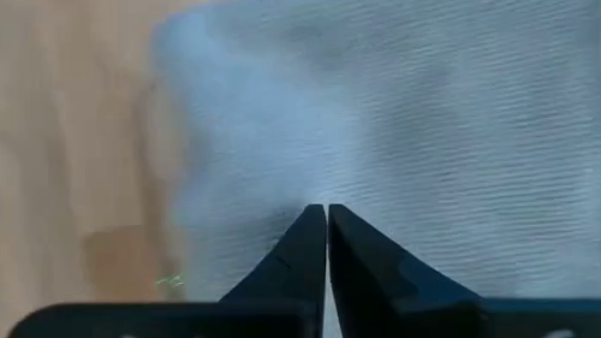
| Distance (the grey microfiber towel at column 405, row 105, the point at column 552, row 152) | 7 centimeters |
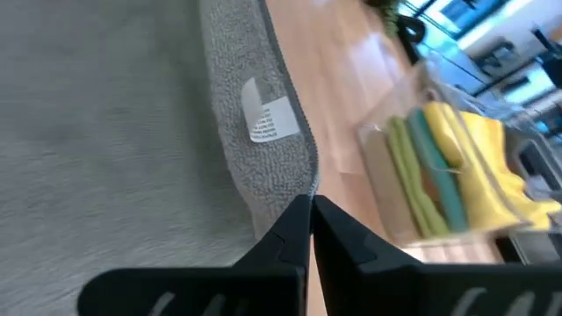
| Distance (the point at column 313, row 300, the point at column 63, row 89) | 21 centimeters |
